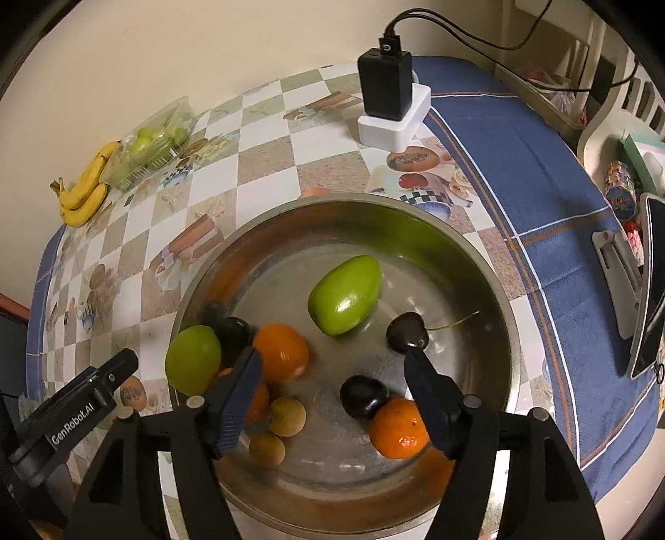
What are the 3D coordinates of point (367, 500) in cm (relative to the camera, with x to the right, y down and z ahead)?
(2.4, 14.2, 12.4)

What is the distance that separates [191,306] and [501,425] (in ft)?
0.657

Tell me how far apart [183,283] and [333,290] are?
16.0cm

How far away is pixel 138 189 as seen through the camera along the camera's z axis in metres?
0.304

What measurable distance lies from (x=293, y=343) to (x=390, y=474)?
11.4 cm

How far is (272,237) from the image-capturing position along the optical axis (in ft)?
0.623

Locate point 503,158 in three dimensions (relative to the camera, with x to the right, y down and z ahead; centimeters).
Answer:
(18.3, -13.5, 20.0)

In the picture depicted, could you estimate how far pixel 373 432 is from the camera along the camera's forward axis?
0.128 meters

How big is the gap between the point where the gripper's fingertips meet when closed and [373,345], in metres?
0.048

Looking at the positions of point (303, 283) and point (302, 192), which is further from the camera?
point (302, 192)

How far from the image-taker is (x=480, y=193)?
0.627ft

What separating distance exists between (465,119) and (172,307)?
38.6cm

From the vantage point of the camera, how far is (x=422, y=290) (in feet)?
0.561

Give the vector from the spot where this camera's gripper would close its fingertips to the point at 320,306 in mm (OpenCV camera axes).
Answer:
(-8, -24, 23)

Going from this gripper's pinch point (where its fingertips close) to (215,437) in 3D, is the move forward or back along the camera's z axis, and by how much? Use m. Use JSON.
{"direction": "back", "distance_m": 0.069}

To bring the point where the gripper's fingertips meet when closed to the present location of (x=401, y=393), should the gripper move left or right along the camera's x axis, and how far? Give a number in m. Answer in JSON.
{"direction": "right", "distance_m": 0.045}

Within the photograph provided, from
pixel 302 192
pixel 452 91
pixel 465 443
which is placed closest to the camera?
pixel 465 443

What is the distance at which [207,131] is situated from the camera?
314 mm

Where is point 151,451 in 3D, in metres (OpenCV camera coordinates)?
(-0.060, 0.055, 0.055)

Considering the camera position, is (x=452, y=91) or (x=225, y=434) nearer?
(x=225, y=434)

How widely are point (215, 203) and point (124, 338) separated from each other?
0.614ft

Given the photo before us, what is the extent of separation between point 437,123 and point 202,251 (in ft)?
0.954

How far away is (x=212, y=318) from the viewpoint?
0.185 metres

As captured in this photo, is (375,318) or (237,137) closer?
(375,318)

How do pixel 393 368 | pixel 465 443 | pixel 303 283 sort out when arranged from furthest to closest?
pixel 303 283, pixel 393 368, pixel 465 443

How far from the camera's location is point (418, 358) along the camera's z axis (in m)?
0.097

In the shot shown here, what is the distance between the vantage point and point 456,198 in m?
0.194
